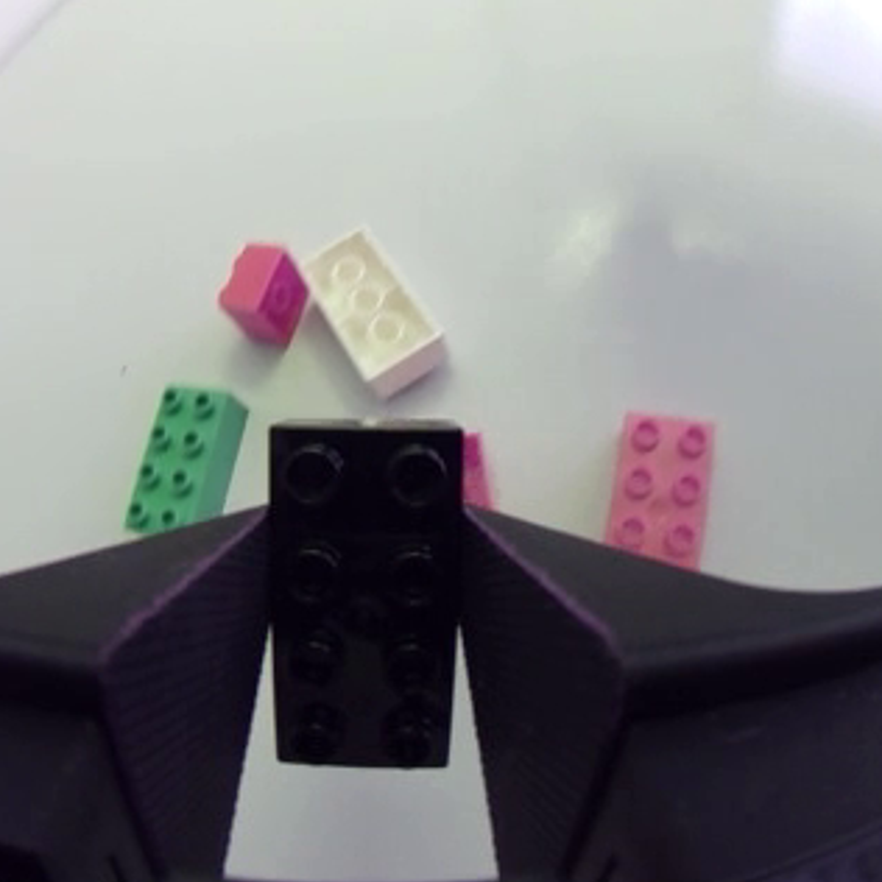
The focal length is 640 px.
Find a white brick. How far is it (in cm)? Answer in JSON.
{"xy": [375, 314], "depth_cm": 23.4}
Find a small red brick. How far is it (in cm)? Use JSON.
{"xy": [263, 291], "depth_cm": 24.3}
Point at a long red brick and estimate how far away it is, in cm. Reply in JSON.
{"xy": [665, 487], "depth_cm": 17.4}
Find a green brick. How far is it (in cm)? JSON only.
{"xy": [185, 459], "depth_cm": 23.2}
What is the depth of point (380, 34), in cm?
34.8
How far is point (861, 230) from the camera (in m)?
0.20
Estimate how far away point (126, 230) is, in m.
0.34
